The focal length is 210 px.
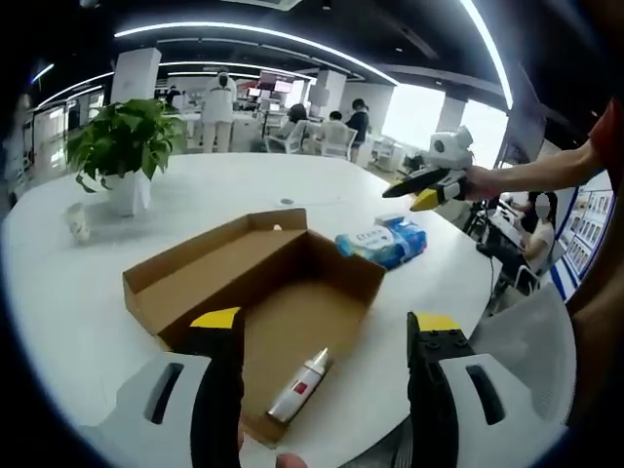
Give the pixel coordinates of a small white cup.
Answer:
[78,222]

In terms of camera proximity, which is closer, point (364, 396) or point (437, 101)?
point (364, 396)

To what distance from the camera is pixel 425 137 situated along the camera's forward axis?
454.9 cm

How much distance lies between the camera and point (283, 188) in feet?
2.334

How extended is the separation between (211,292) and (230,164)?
2.490 feet

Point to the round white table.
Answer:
(88, 322)

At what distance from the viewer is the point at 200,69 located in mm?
3933

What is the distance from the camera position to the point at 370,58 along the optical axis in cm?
381.2

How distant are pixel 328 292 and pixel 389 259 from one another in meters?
0.163

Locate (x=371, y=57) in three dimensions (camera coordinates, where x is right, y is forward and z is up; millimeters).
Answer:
(1268, 3762, 4210)

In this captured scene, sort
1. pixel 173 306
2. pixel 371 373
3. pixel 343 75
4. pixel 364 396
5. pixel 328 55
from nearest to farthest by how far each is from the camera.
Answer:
pixel 173 306 < pixel 364 396 < pixel 371 373 < pixel 328 55 < pixel 343 75

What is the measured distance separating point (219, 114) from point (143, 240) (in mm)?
2478

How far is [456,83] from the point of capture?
342.0 cm

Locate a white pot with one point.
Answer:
(129, 195)

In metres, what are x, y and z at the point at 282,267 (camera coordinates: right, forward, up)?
(-0.063, 0.328, -0.068)

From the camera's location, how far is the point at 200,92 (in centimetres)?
412.7

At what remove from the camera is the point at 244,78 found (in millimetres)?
4691

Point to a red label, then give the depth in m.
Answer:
(299, 387), 0.182 m

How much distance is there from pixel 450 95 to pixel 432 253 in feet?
18.169

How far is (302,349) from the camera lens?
252 millimetres

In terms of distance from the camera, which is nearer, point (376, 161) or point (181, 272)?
point (181, 272)
